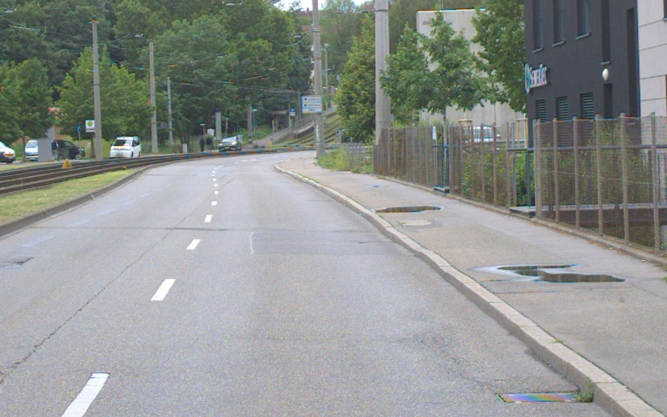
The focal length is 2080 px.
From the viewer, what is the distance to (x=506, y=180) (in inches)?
1701

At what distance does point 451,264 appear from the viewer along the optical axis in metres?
25.0

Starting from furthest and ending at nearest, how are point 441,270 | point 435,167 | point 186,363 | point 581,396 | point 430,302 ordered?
point 435,167 > point 441,270 > point 430,302 > point 186,363 > point 581,396

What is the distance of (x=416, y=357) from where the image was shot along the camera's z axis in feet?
49.2

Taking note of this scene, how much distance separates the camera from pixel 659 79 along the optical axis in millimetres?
44504

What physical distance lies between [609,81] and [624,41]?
6.49 ft

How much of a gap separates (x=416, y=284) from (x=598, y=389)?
28.6 ft

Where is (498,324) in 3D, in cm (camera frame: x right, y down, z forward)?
(140, 98, 1777)

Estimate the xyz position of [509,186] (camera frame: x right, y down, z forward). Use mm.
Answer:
(3626, -452, 43034)

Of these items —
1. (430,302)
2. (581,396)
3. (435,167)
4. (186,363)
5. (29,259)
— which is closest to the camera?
(581,396)

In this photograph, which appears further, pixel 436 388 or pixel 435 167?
pixel 435 167

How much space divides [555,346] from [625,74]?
33912 millimetres

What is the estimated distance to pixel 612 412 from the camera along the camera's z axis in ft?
40.0

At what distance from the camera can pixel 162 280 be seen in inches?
882

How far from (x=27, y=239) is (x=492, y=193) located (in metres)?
14.8

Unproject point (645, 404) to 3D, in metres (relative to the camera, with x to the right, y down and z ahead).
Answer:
(1.77, 1.10, 11.88)

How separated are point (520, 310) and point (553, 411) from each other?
5.73 metres

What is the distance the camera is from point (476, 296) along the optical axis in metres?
20.6

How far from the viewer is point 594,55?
53.0 m

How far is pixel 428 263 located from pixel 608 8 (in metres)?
28.5

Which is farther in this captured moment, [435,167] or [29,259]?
[435,167]

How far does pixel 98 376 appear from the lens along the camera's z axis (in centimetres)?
1362

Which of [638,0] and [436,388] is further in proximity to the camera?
[638,0]
